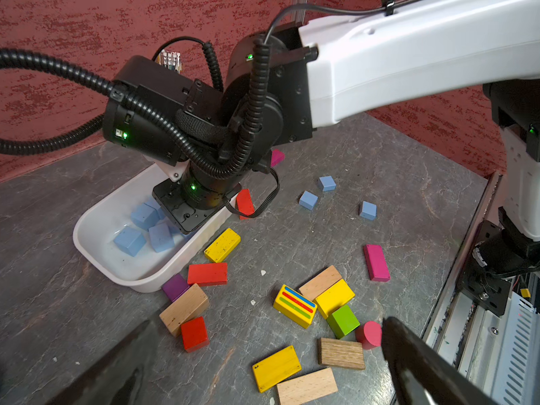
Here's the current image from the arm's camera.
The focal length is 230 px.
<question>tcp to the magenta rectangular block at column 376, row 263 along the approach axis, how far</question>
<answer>24.5 cm</answer>
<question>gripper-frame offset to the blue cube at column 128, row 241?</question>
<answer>22.3 cm left, 12.9 cm down, 23.3 cm forward</answer>
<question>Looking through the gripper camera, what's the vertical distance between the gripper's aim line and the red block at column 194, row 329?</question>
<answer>18.9 cm down</answer>
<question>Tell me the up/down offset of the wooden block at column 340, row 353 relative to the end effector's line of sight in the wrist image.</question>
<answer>22.7 cm down</answer>
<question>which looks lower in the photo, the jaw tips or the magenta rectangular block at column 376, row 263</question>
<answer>The jaw tips</answer>
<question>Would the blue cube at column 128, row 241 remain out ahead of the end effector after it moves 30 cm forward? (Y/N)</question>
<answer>N</answer>
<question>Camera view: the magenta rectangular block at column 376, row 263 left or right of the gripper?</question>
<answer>Right</answer>
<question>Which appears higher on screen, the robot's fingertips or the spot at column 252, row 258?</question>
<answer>The spot at column 252, row 258</answer>
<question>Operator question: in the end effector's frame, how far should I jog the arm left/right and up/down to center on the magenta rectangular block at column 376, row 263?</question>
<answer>18.7 cm right, 18.4 cm down</answer>
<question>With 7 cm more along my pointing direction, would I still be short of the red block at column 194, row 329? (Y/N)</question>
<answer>Y</answer>
